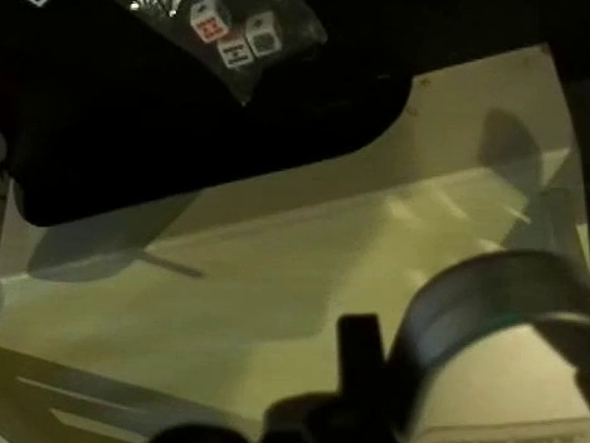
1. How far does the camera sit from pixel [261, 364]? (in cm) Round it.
Around 61 cm.
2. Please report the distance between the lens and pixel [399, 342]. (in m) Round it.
Around 0.16 m.
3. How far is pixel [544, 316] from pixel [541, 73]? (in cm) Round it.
Around 39 cm.
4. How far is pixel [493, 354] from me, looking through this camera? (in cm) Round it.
Around 15 cm.
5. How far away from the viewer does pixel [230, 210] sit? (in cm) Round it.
Around 51 cm.
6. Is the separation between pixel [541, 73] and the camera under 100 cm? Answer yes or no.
Yes.
